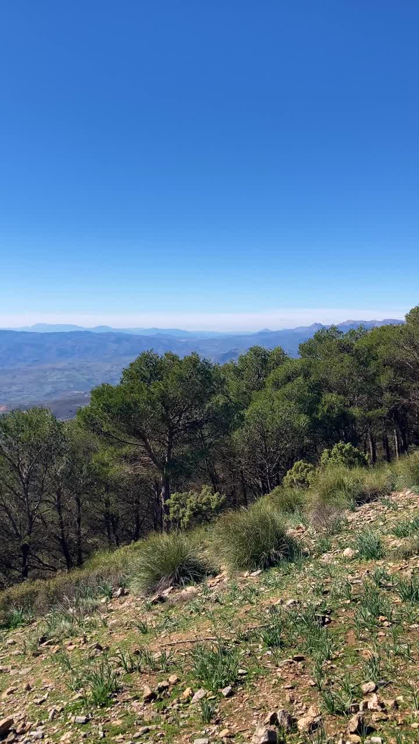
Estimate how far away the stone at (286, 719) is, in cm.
277.1
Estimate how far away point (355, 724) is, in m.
2.580
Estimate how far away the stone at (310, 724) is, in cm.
271.1
